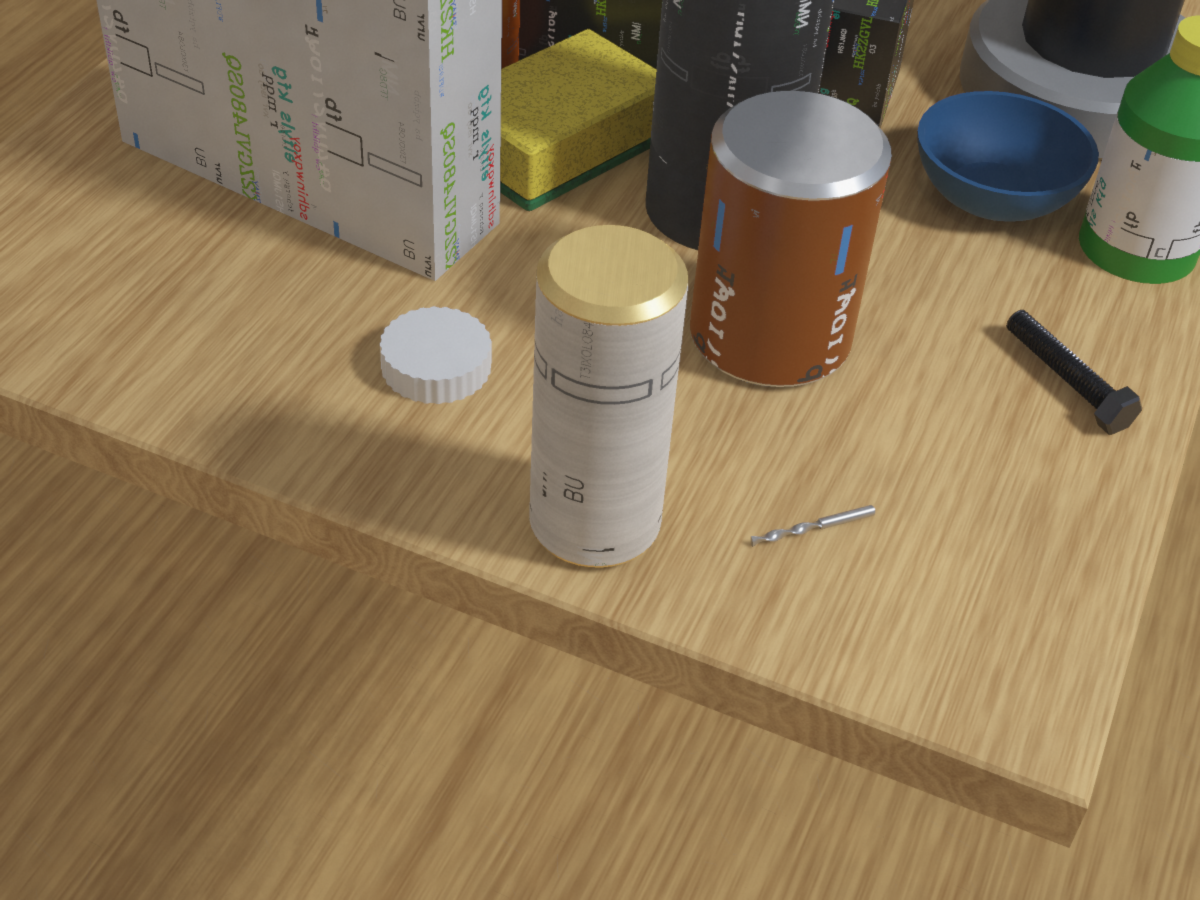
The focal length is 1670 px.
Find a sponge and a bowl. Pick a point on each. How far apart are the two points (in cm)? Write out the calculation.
Sponge: pixel (571, 117), depth ≈ 81.4 cm
Bowl: pixel (1005, 154), depth ≈ 86.1 cm
Gap across the image ≈ 22.3 cm
Depth gap = 86.1 - 81.4 = 4.7 cm
Total distance = √(gap across the image² + depth gap²) = √(22.3² + 4.7²) = 22.8 cm
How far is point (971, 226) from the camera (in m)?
0.828
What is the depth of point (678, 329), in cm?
58.6
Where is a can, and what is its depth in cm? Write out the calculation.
Location: (604, 392)
Edges: (533, 393), (674, 398)
Span in pixels = √((674 - 533)² + (398 - 393)²) = 141 px
Actual span ≈ 5.1 cm
Depth = focal length · actual span / span in pixels = 1670 · 5.1 / 141 = 60.4 cm
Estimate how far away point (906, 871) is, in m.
1.473
